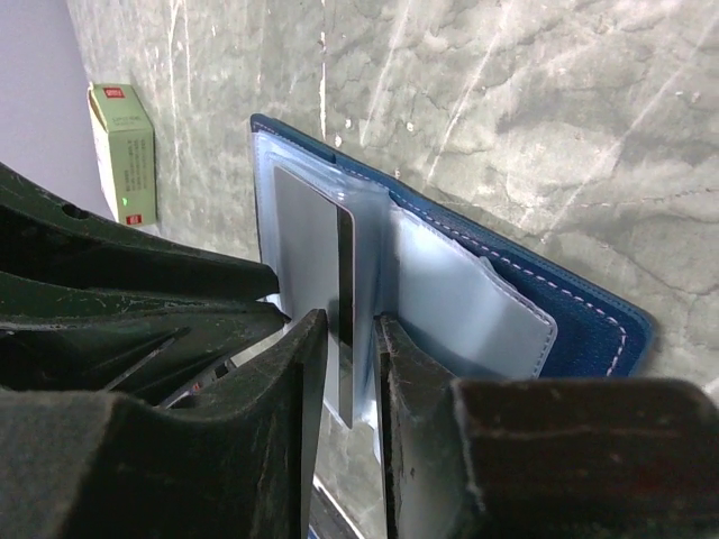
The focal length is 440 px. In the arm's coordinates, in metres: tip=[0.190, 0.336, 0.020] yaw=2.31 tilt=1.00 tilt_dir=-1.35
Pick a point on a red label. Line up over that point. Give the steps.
Red label: at (114, 92)
Going straight down, the gripper lands at: (358, 316)
Error right in the picture ≈ -0.305 m
Error up in the picture ≈ 0.053 m
Picture right, in the arm's axes = (cos(yaw), sin(yaw)) = (cos(2.31), sin(2.31)) = (-0.674, 0.739)
Picture up, in the arm's axes = (-sin(yaw), cos(yaw)) = (-0.739, -0.674)
Move = error right * picture right + error up * picture up = -0.305 * (-0.674, 0.739) + 0.053 * (-0.739, -0.674) = (0.166, -0.261) m
Target = tip + move = (0.190, 0.336) + (0.166, -0.261) = (0.356, 0.075) m
Length of the move = sqrt(0.166^2 + (-0.261)^2) = 0.309 m
Already lined up (within 0.02 m)? 0.309 >= 0.02, so no
